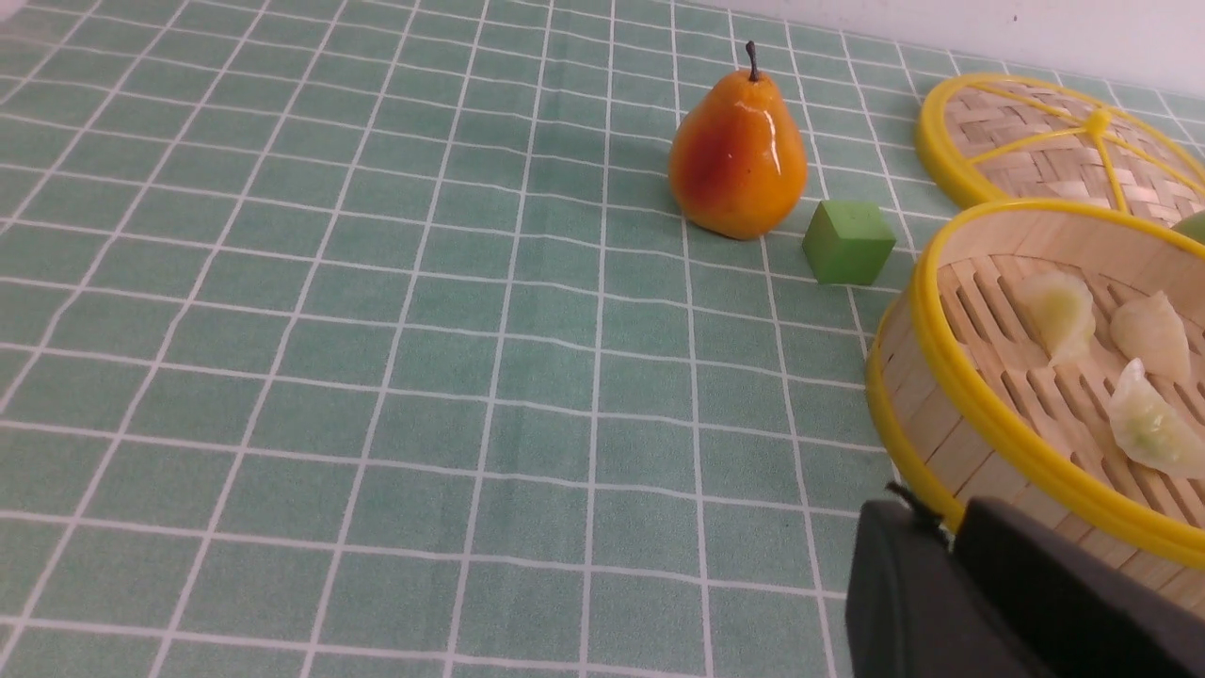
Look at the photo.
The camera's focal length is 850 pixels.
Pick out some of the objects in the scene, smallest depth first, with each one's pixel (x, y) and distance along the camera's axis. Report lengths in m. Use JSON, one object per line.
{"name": "round wooden basket", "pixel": [962, 395], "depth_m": 0.355}
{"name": "pale dumpling-shaped object", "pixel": [1148, 430], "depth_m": 0.372}
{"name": "pale dumpling-shaped object", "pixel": [1059, 305], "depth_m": 0.429}
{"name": "pale dumpling-shaped object", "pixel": [1149, 330], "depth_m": 0.430}
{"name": "orange pear", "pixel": [737, 164], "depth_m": 0.456}
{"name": "green cube", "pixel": [848, 243], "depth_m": 0.463}
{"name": "yellow woven basket lid", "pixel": [982, 137], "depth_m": 0.586}

